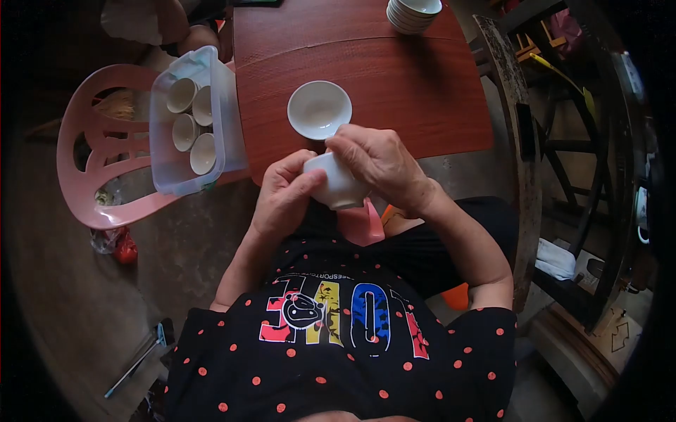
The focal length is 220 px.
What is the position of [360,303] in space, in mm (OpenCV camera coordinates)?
(34, 123, 253)

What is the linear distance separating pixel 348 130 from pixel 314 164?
5.2cm

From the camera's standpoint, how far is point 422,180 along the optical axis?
21.1cm

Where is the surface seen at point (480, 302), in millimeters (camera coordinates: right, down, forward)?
(200, 132, 225)

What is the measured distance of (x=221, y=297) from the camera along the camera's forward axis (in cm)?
30.4

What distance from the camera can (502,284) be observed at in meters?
0.23

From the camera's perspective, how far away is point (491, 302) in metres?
0.21

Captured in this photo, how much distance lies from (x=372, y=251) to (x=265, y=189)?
25.4 centimetres

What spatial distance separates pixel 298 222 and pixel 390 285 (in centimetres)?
16.2

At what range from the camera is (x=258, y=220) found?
0.24 meters

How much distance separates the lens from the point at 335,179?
22.2cm

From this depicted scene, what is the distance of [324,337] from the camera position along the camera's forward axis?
0.19 m

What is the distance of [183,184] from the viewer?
1.214 feet

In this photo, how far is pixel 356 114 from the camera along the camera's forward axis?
1.351 feet

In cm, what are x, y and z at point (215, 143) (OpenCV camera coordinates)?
(-22.6, -12.1, 35.7)
